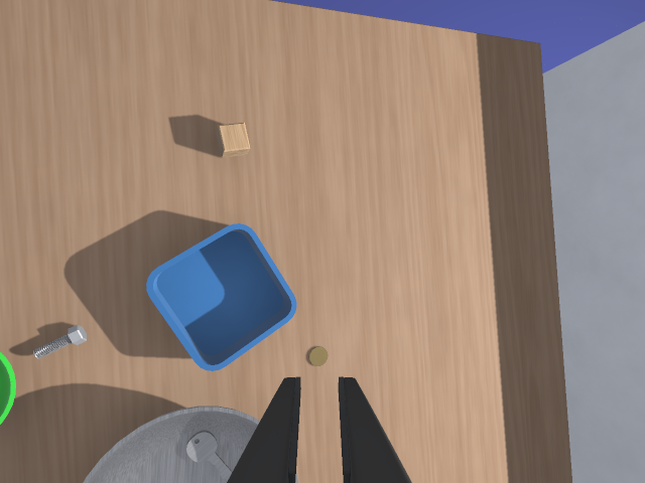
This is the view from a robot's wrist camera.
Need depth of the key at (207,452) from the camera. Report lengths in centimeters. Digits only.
30.7
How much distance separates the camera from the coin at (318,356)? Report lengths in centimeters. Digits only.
34.9
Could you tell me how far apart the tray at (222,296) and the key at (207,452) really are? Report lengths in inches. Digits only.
5.1
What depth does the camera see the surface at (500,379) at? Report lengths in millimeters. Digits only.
423
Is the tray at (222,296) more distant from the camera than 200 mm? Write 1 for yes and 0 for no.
1
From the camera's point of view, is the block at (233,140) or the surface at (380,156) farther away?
surface at (380,156)
